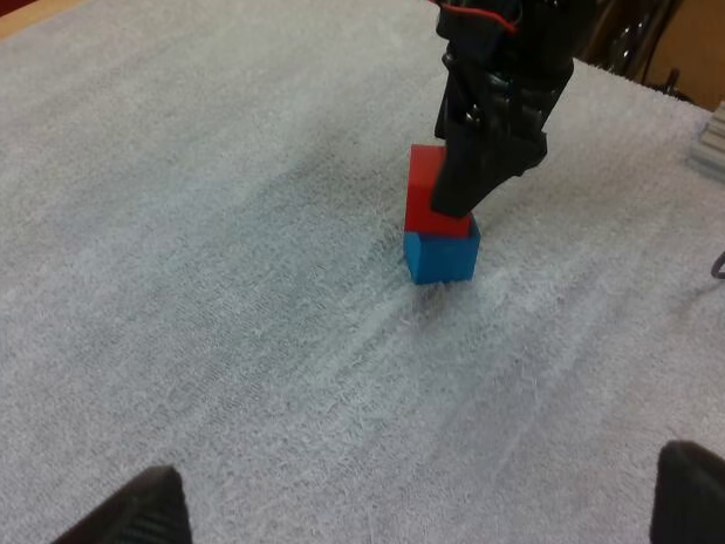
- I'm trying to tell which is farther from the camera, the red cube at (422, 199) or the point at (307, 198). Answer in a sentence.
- The point at (307, 198) is more distant.
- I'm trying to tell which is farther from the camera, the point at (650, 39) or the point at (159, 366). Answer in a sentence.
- The point at (650, 39) is more distant.
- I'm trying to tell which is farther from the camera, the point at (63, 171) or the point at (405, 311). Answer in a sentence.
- The point at (63, 171) is more distant.
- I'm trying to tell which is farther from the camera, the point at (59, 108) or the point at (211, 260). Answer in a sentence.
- The point at (59, 108) is more distant.
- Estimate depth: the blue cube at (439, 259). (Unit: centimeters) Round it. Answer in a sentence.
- It's about 44 centimeters away.
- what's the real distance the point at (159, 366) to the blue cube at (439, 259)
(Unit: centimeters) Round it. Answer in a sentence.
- That's roughly 18 centimeters.
